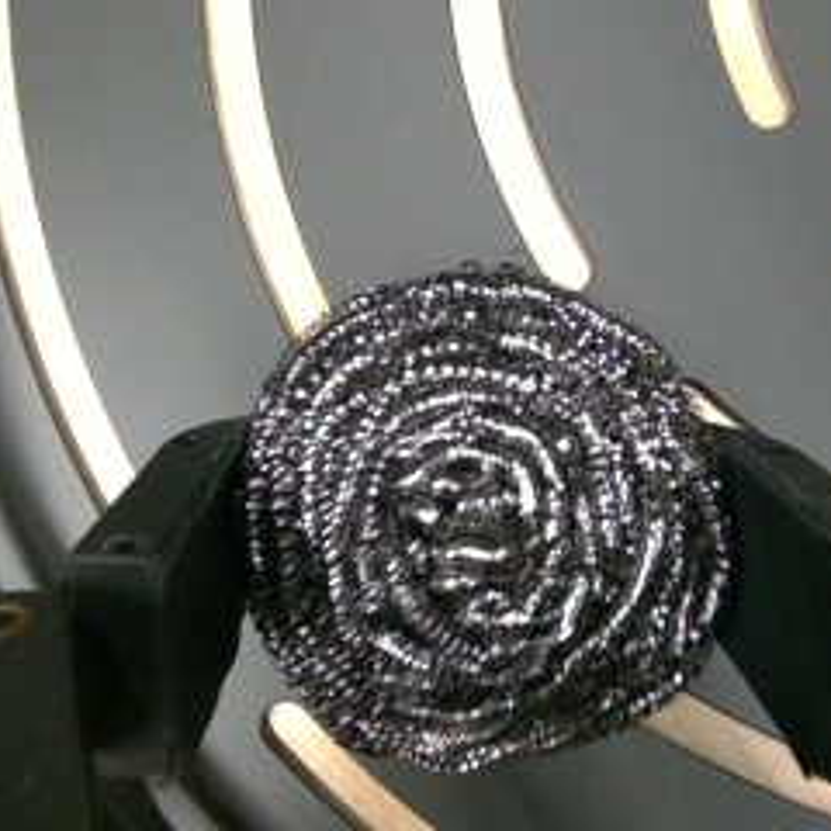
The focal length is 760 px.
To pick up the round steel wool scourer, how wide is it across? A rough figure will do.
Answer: About 5cm.
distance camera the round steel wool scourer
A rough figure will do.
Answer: About 8cm.
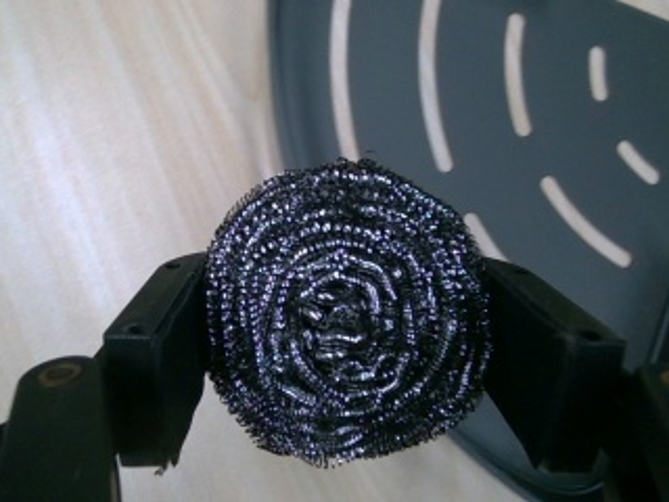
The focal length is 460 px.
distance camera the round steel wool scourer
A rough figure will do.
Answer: About 8cm.
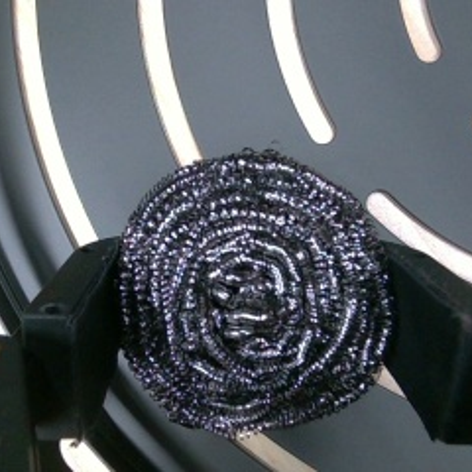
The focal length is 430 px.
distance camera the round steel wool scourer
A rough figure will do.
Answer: About 8cm.
